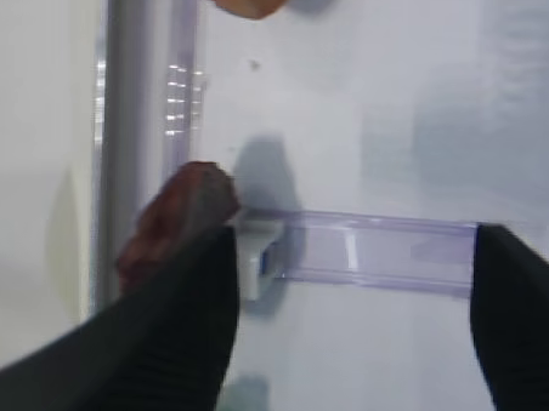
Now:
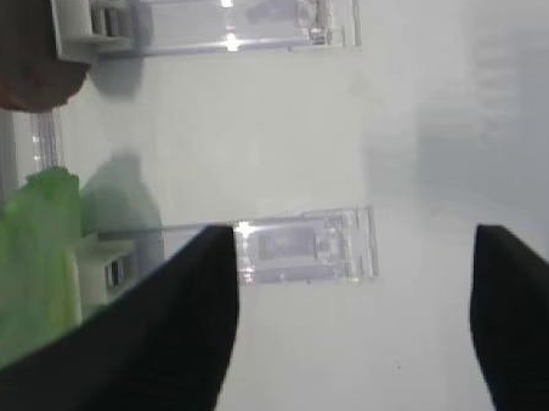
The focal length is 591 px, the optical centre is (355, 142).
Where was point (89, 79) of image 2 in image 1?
hidden
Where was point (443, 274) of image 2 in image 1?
out of view
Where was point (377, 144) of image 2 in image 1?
hidden
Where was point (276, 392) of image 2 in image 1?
out of view
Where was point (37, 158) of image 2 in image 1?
hidden
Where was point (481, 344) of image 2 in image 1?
on the gripper
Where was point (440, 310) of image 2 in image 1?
out of view
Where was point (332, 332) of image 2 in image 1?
out of view
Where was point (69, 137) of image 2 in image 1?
hidden
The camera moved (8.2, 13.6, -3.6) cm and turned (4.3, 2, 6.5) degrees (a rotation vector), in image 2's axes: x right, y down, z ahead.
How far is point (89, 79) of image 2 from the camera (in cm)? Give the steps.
Match in image 1: hidden, so can't triangulate
Estimated depth ≈ 32.0 cm
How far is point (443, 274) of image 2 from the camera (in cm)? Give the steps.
Match in image 1: out of view, so can't triangulate
Estimated depth ≈ 31.6 cm
